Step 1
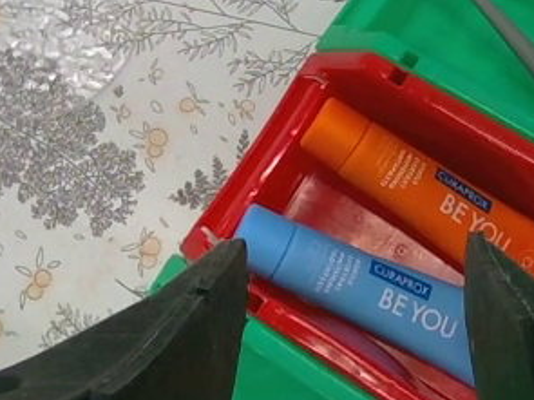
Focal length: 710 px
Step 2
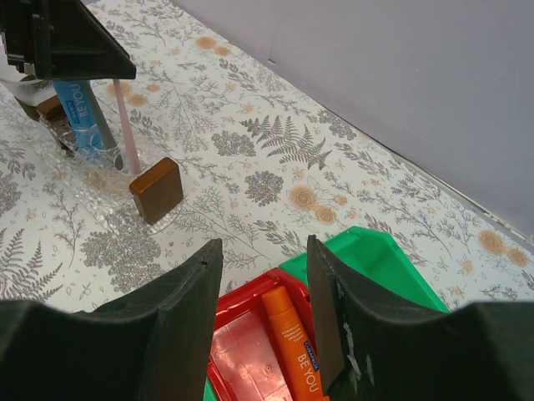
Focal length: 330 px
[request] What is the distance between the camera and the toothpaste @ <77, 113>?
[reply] 38.7 cm.
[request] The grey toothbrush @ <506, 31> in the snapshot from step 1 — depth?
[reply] Looks like 33.8 cm.
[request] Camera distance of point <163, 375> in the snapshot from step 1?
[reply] Approximately 9.1 cm.
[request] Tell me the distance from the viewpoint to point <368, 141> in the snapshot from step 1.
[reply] It's about 31.9 cm away.
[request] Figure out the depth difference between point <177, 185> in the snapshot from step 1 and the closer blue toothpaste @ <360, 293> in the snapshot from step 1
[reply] It's 7.7 cm farther away.
